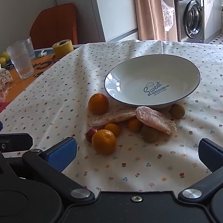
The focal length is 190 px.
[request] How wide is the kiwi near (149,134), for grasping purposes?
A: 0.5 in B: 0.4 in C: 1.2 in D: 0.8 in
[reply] C
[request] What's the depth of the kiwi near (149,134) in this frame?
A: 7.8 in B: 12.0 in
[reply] B
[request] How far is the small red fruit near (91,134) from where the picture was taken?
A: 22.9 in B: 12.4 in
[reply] B
